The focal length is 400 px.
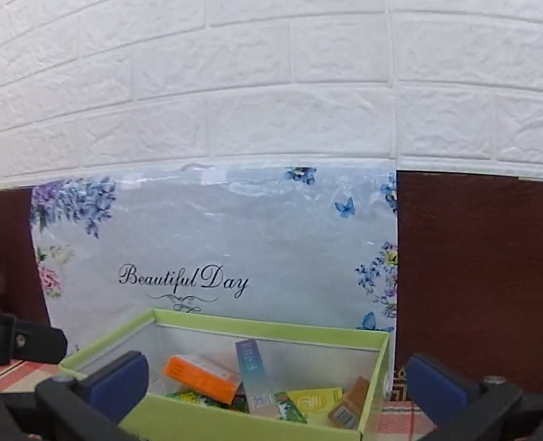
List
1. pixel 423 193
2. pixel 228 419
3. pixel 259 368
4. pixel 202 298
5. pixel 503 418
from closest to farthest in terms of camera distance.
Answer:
pixel 503 418
pixel 228 419
pixel 259 368
pixel 423 193
pixel 202 298

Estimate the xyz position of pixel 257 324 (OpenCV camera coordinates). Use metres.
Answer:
(-0.015, 0.108, 0.413)

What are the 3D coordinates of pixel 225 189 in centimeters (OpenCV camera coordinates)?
(-4.8, -3.2, 41.9)

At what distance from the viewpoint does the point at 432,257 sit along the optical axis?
1.210ft

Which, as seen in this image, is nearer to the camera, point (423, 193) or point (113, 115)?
point (423, 193)

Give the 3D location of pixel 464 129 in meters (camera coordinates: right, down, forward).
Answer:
(0.189, -0.093, 0.363)

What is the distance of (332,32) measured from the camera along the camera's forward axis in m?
0.38

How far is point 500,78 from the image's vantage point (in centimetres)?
34.3

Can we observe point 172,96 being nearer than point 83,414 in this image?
No

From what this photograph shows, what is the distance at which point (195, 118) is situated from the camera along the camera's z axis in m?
0.44

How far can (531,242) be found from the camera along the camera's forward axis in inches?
13.27

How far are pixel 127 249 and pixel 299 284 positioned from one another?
0.692 ft

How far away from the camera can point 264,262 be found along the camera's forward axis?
16.41 inches

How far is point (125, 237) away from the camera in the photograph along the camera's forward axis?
464mm

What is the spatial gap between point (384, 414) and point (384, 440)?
4.3 cm

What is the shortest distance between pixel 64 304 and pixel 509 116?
23.63 inches

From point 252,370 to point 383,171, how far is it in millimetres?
220

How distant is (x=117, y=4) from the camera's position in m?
0.45

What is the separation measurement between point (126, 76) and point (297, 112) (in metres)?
0.22

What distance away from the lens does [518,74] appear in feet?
1.10

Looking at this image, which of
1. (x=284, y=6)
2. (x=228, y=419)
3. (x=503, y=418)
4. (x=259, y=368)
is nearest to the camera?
(x=503, y=418)

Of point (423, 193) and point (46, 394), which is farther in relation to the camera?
point (423, 193)

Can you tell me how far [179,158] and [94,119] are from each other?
14.2cm
